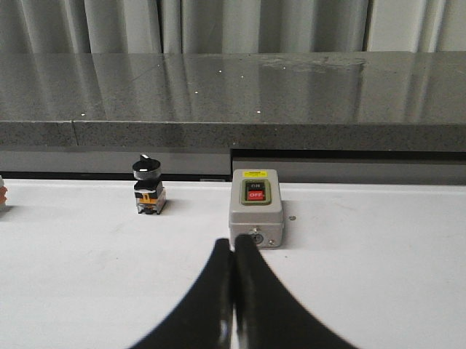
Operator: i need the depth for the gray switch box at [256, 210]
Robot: Around 37.8 cm.
